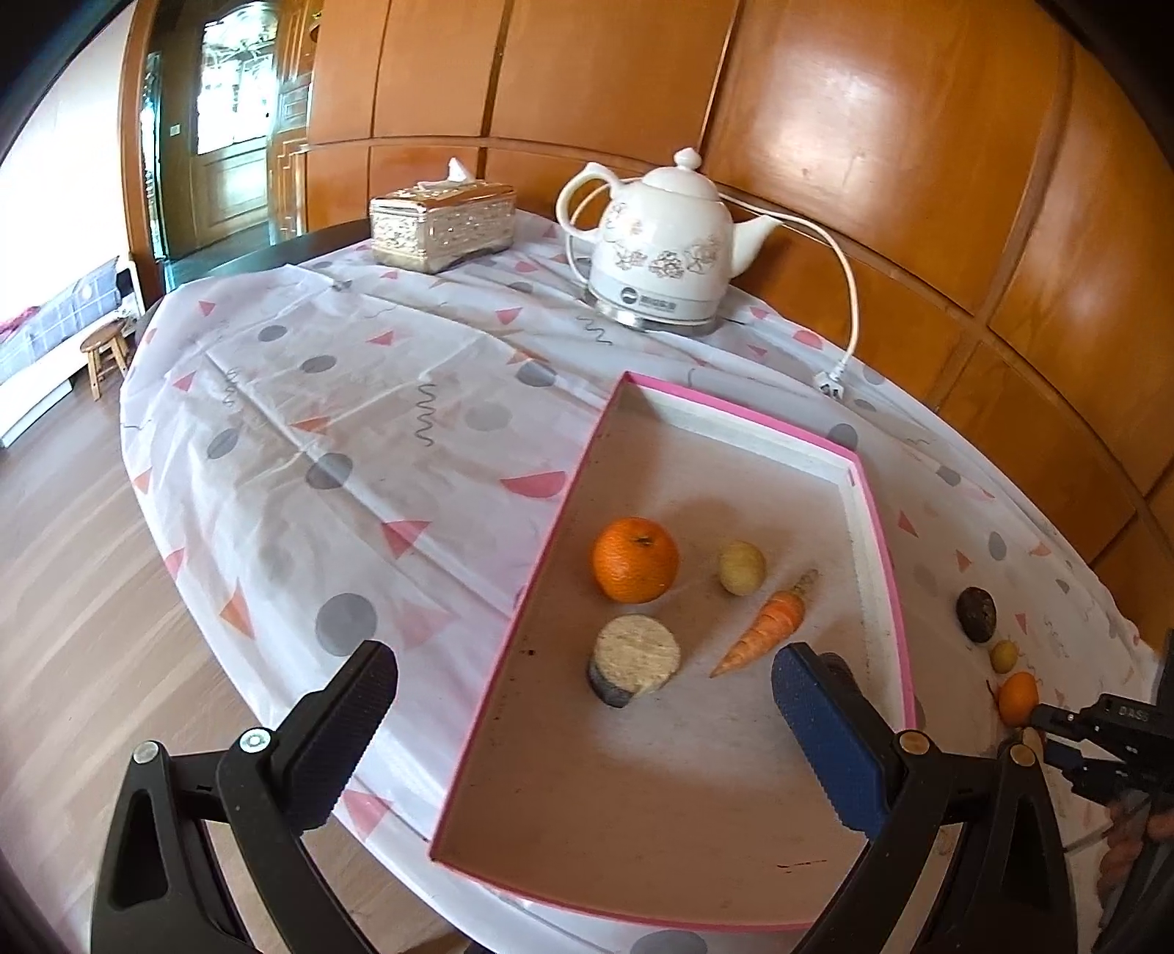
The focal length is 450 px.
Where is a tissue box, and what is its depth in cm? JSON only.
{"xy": [441, 219], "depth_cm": 42.6}
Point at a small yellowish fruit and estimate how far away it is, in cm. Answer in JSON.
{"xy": [742, 568], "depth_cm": 21.0}
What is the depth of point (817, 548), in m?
0.255
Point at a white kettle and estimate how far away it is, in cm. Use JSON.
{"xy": [661, 249], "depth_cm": 36.8}
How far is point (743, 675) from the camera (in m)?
0.191
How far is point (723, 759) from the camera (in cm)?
16.3
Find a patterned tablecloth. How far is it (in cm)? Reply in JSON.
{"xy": [331, 410], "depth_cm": 27.0}
